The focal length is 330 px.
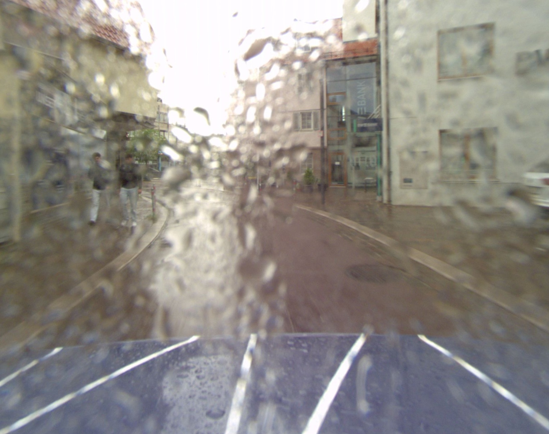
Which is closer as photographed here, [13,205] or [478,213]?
[13,205]

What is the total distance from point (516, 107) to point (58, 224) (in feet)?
42.5

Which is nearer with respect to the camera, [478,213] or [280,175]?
[478,213]

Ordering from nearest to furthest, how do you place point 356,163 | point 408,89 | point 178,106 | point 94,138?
point 94,138 → point 408,89 → point 356,163 → point 178,106

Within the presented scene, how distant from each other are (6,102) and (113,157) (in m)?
8.95

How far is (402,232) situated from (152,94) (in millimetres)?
10507

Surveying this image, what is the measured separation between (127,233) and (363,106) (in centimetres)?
1774

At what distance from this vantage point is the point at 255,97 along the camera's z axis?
67.3 feet

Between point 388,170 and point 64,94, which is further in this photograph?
point 388,170

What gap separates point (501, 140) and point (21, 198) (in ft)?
41.0

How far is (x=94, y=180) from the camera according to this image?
816 cm

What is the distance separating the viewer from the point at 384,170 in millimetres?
11393

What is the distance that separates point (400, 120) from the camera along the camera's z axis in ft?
36.0

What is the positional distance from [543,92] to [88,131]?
13.4m

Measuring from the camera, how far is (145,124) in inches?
476

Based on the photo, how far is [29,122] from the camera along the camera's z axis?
5503mm

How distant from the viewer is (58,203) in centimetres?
708

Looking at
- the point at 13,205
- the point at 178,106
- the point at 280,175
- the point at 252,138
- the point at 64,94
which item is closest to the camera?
the point at 13,205

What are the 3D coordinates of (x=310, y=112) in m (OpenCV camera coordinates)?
(2.28, -6.81, 20.50)

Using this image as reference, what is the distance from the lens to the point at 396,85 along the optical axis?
1080 cm

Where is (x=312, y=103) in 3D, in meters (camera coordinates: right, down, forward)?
(2.39, -7.30, 20.30)

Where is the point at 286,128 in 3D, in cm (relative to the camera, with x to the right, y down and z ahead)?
(72, -592, 2110)

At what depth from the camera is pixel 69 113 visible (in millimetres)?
7307
